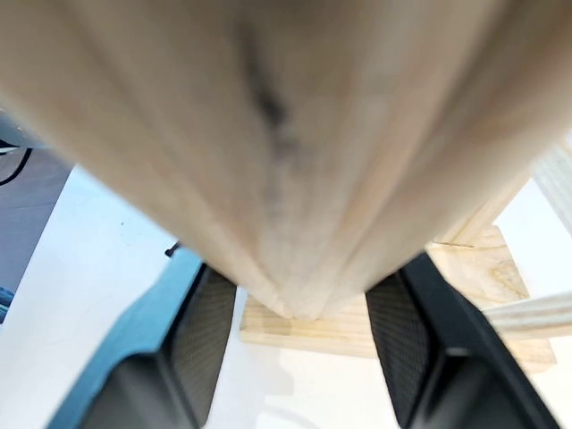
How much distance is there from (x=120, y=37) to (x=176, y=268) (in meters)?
0.050

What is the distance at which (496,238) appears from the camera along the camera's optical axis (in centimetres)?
25.1

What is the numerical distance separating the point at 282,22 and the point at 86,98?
0.109 feet

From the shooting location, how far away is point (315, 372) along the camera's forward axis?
20.1 cm

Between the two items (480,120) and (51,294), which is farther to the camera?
(51,294)

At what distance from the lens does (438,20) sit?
0.036 meters

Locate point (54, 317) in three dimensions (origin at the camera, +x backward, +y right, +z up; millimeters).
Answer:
(-234, -203, -77)

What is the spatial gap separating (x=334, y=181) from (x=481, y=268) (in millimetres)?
245

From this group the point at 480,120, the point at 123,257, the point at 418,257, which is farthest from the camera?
the point at 123,257

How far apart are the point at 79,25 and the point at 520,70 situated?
64 mm

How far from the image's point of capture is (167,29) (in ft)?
0.121

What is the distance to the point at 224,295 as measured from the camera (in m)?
0.081

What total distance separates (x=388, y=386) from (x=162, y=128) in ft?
0.276

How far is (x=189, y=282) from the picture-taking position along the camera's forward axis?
66 millimetres

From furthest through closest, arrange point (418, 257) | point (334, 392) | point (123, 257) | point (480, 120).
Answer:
point (123, 257)
point (334, 392)
point (418, 257)
point (480, 120)

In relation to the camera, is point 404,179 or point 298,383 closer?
point 404,179

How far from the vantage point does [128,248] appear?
0.272 metres

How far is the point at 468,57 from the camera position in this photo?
3.9 centimetres

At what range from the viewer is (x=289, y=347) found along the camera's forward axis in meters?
0.212

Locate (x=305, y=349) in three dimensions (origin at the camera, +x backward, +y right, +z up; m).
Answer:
(-0.211, 0.012, -0.094)

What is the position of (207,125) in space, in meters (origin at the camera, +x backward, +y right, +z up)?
(-0.045, -0.014, 0.017)

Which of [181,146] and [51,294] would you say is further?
[51,294]

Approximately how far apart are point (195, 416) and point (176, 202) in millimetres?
53
